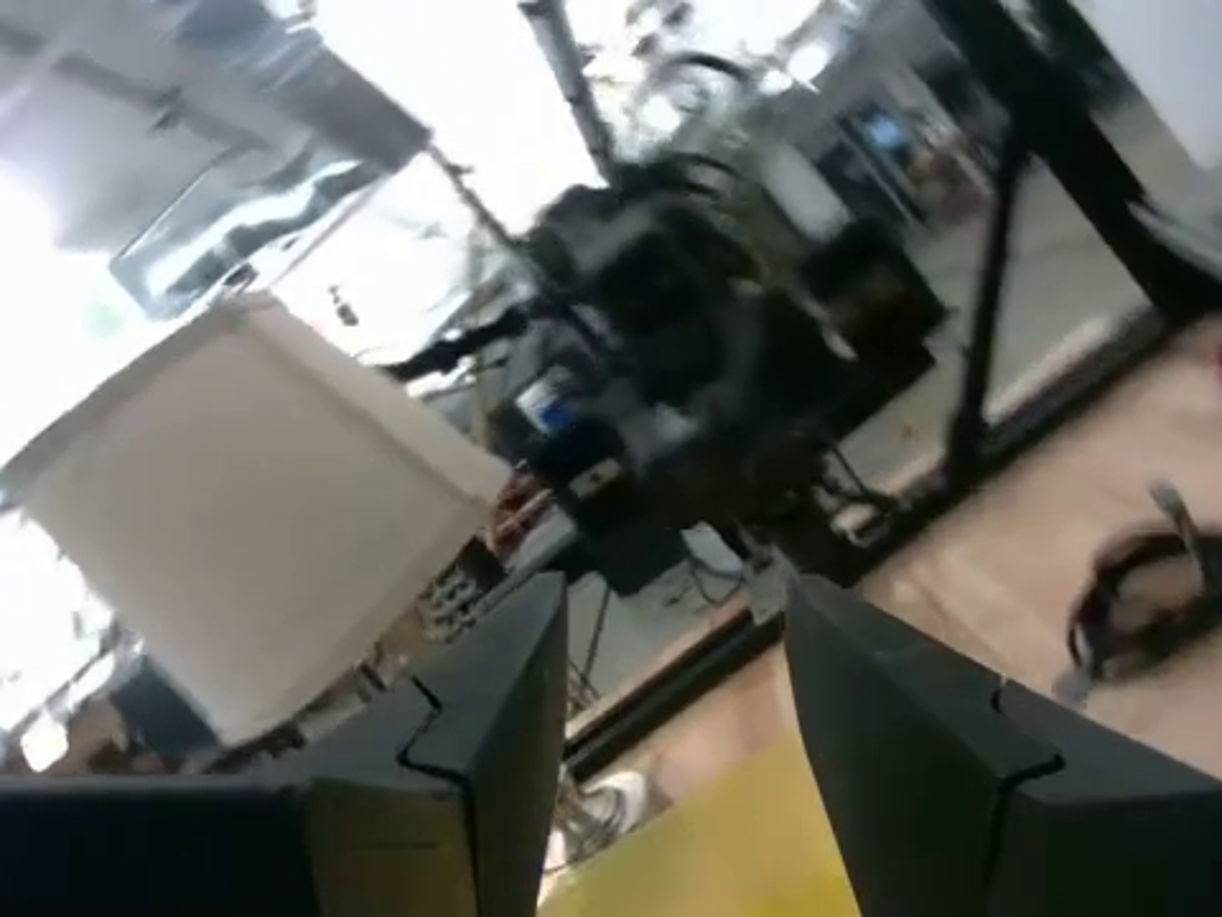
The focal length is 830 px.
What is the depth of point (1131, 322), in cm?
76.0
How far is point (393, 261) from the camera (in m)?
3.90
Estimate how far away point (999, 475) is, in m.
0.73
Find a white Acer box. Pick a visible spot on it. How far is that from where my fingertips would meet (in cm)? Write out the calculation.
Where the fingertips would meet: pixel (681, 613), depth ≈ 11.0 cm
White Acer box: pixel (255, 495), depth ≈ 50.3 cm
Ahead = object depth - fingertip depth = 50.3 - 11.0 = 39.3 cm
Right of the fingertips ≈ -22.4 cm
Down from the fingertips ≈ -0.3 cm
Total distance = sqrt(ahead^2 + right^2 + down^2) = sqrt(39.3^2 + (-22.4)^2 + (-0.3)^2) = 45.2 cm
